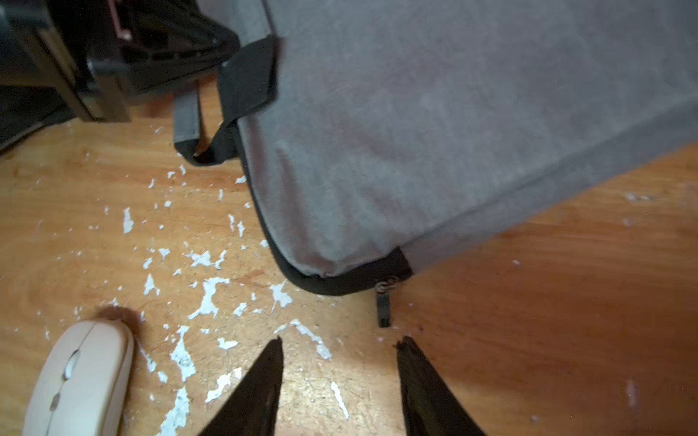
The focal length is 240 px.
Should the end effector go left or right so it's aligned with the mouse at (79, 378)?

left

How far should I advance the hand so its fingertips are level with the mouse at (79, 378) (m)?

0.031 meters

